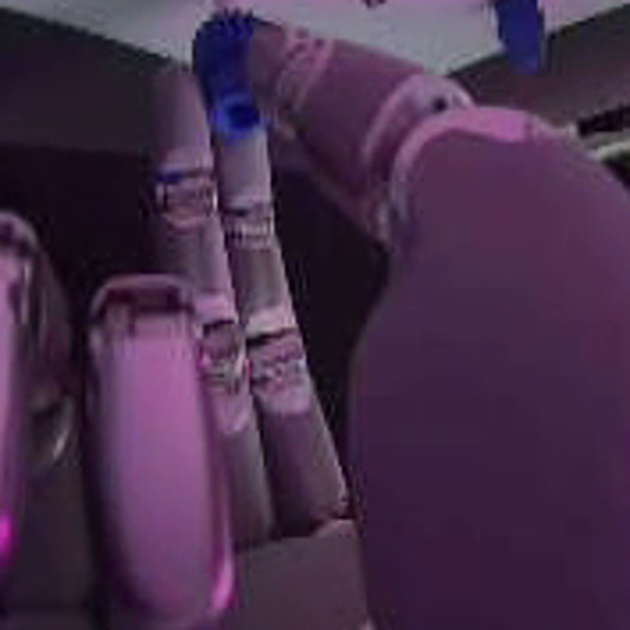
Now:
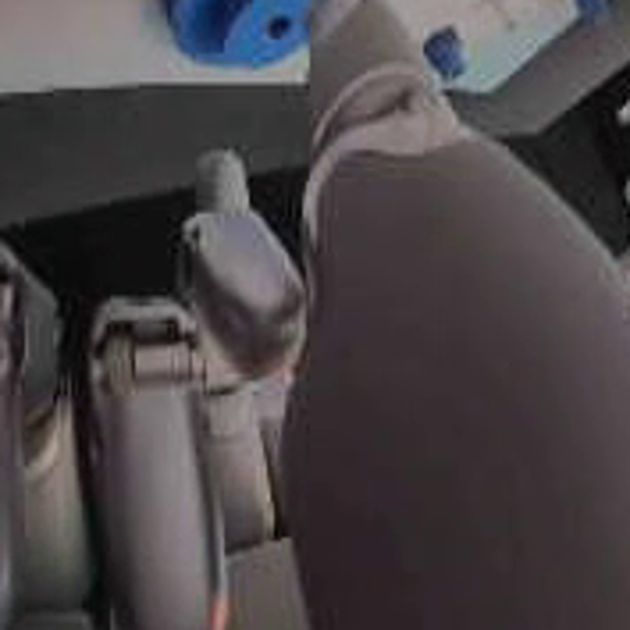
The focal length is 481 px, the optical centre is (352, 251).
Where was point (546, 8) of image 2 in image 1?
[449, 16]
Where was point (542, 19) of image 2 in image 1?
[439, 33]
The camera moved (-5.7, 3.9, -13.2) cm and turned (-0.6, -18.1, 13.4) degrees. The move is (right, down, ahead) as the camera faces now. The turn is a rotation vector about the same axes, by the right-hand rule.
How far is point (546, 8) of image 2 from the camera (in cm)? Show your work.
Same point in image 1: (449, 16)
Lens distortion: too large to triangulate
Depth by eye ~ 31.2 cm
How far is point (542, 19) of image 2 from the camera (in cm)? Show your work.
Same point in image 1: (439, 33)
Lens distortion: too large to triangulate
Depth by eye ~ 32.8 cm
